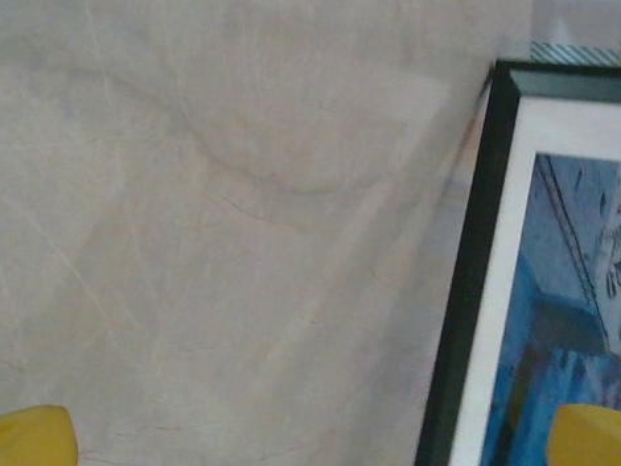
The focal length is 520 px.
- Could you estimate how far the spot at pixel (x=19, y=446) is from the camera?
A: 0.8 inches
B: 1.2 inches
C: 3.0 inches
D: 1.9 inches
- C
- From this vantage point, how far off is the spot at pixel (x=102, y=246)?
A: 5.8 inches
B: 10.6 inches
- A
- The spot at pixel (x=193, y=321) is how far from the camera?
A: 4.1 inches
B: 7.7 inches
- B
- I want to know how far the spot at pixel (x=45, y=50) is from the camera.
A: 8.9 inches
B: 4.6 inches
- B
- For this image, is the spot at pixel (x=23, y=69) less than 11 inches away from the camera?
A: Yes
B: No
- A
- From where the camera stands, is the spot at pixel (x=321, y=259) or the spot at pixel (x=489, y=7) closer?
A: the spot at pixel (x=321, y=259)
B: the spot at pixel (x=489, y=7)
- A
